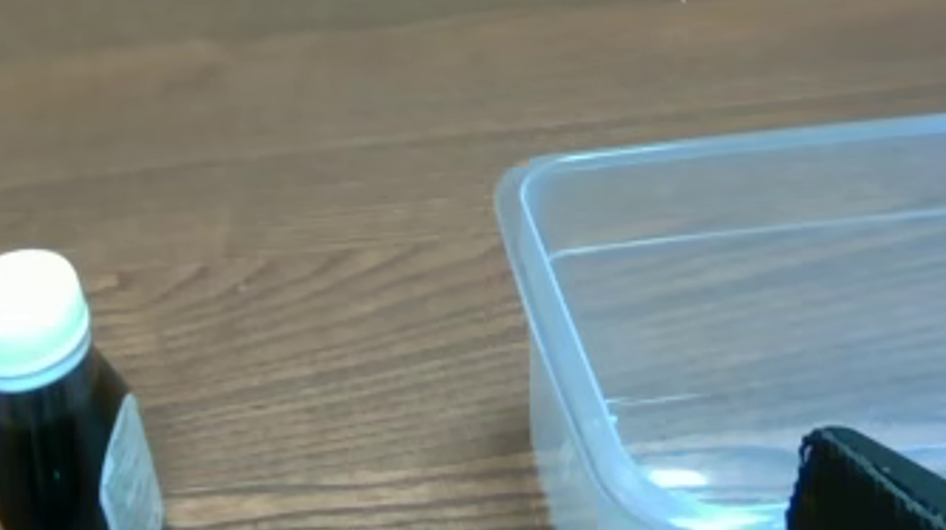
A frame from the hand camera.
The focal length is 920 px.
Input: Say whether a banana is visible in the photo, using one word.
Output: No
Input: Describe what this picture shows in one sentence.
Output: A clear plastic bin and a dark bottle with a white cap sit on a brown wood-grain surface, with a dark gripper part at the lower right edge.
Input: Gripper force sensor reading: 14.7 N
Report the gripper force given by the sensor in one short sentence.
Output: The gripper force is 14.7 N.
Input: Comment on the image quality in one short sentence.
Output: The image is somewhat soft and blurry, with a few bright highlights.
Input: Should the gripper go up or down in the onboard camera view so it's aimed squarely at the bottle at column 60, row 477? Answer in a sentence.
Output: It has to go down to point at the bottle at column 60, row 477.
